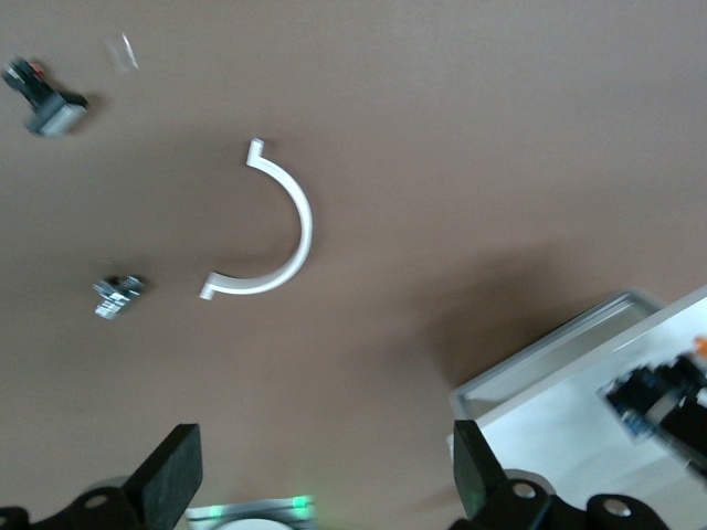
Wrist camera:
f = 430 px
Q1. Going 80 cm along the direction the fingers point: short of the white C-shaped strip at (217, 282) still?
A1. No.

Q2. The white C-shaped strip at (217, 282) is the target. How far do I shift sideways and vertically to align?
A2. Left 15.5 cm, up 1.8 cm.

